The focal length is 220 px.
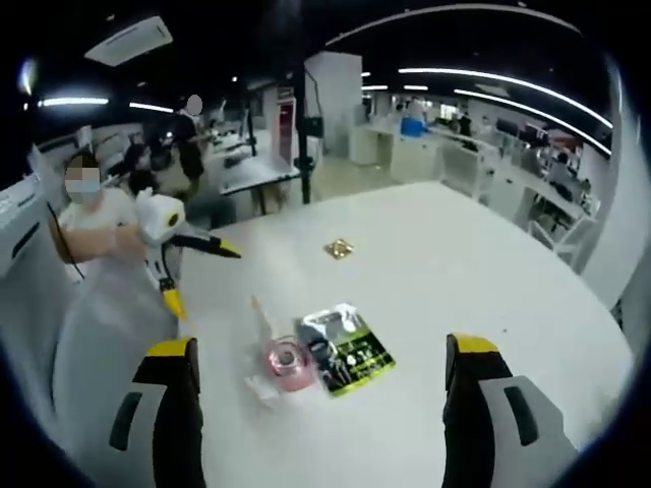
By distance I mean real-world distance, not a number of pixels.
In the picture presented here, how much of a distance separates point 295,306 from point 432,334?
27.1 centimetres

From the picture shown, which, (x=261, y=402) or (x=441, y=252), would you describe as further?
(x=441, y=252)

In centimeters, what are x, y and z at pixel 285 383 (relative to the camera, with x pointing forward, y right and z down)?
(17.5, -3.6, 13.4)

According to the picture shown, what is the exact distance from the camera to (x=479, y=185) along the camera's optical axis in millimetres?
1440

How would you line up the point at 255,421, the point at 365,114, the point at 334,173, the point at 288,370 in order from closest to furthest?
the point at 288,370, the point at 255,421, the point at 334,173, the point at 365,114

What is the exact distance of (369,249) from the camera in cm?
55.2

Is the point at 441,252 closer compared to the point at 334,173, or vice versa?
the point at 441,252

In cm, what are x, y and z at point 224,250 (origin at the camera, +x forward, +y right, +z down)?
(36.9, -18.1, 1.0)

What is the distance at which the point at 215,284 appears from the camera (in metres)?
0.460

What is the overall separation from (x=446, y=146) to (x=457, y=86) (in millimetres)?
3257

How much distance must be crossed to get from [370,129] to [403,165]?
0.968 meters

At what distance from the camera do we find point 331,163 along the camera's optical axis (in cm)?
371.5

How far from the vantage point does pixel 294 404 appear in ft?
0.833

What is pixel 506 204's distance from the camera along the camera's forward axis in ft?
4.908

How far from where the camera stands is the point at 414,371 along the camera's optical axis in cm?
28.4

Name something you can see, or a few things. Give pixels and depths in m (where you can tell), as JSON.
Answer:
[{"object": "sachet", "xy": [351, 351], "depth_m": 0.325}, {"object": "gold packet", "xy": [339, 247], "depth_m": 0.564}, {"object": "person", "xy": [188, 142]}]

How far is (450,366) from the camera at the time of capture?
0.077 meters

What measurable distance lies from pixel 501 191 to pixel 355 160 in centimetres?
254.2
